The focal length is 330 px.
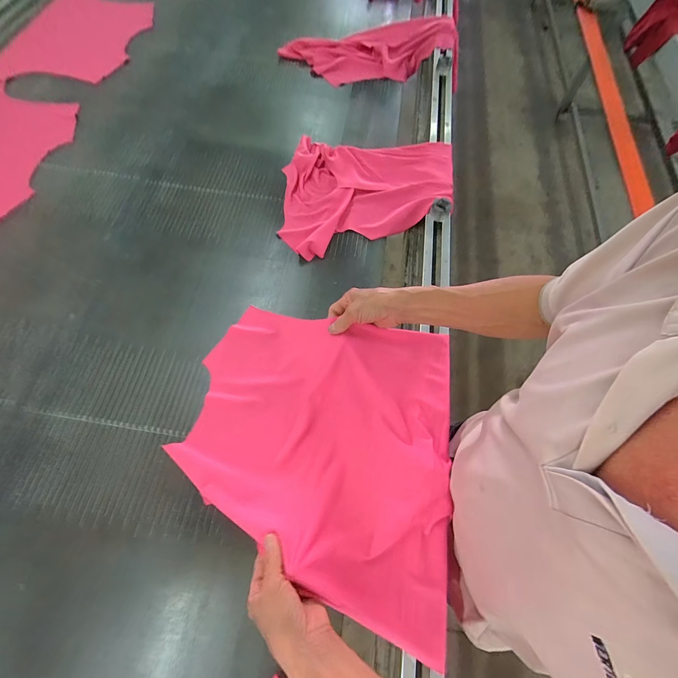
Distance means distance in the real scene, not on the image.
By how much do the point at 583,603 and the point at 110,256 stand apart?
2.610ft

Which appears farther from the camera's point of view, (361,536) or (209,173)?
(209,173)

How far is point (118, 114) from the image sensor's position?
0.801 m

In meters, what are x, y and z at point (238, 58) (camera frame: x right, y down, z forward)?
(-0.277, -0.771, 0.909)

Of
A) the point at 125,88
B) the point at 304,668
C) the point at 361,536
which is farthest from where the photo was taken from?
the point at 125,88

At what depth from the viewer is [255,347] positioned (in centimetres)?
57.0

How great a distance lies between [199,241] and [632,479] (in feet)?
2.334

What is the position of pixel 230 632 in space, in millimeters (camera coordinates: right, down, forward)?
(-137, 371, 417)

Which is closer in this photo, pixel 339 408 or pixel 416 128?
pixel 339 408

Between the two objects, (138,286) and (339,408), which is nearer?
(339,408)

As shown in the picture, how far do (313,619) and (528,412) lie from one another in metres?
0.304

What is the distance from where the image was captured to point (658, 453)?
0.172 metres

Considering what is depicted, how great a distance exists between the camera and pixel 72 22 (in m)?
0.949

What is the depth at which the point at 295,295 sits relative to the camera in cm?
62.5

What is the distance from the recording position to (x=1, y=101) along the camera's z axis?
79.1cm

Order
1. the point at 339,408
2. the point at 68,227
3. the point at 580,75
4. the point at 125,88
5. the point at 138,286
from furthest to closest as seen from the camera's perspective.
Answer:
the point at 580,75 > the point at 125,88 > the point at 68,227 > the point at 138,286 > the point at 339,408

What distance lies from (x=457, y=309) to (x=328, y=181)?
1.441 ft

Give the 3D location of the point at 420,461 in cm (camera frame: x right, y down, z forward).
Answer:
(11.5, 17.3, 46.8)

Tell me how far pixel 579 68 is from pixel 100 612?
2861mm

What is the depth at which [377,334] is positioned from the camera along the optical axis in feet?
1.768

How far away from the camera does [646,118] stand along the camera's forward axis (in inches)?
74.15

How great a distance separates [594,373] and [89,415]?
647 millimetres

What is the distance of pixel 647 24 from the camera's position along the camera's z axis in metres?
1.049
